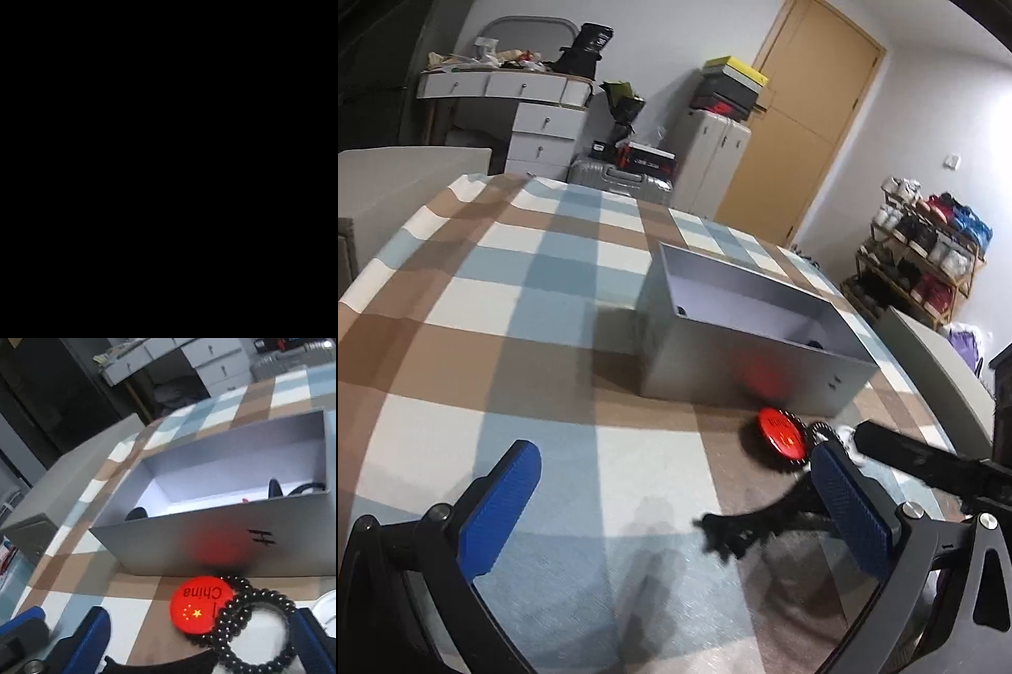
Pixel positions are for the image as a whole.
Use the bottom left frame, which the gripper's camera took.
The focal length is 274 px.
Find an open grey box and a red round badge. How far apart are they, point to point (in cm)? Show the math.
Open grey box: pixel (239, 543), depth ≈ 15.8 cm
Red round badge: pixel (197, 606), depth ≈ 17.0 cm
Gap in the image plane ≈ 4.7 cm
Depth gap = 17.0 - 15.8 = 1.2 cm
Straight-line distance = √(gap in the image plane² + depth gap²) = √(4.7² + 1.2²) = 4.9 cm
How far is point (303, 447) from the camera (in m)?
0.195
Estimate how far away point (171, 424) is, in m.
0.540
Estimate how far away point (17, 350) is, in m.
1.459
